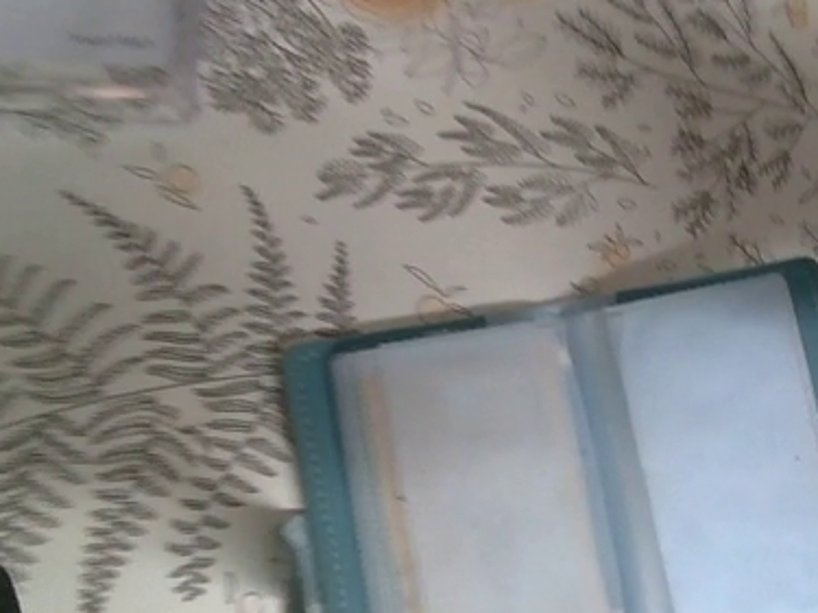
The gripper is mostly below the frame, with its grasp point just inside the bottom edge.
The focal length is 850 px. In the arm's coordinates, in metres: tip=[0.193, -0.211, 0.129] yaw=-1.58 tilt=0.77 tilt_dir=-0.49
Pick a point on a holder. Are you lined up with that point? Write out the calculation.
Holder: at (583, 511)
Spot straight below the gripper: (224, 536)
Gap right in the picture ≈ 0.091 m
Gap up in the picture ≈ 0.004 m
Picture right, in the arm's axes = (cos(yaw), sin(yaw)) = (cos(-1.58), sin(-1.58)) = (-0.009, -1.000)
Picture up, in the arm's axes = (-sin(yaw), cos(yaw)) = (1.000, -0.009)
Move = gap right · picture right + gap up · picture up = 0.091 · (-0.009, -1.000) + 0.004 · (1.000, -0.009) = (0.003, -0.091) m
Goal = tip + move = (0.193, -0.211) + (0.003, -0.091) = (0.196, -0.302) m
Length of the move = √(0.003² + (-0.091)²) = 0.091 m
Lined up (within 0.02 m)? 0.091 ≥ 0.02, so no
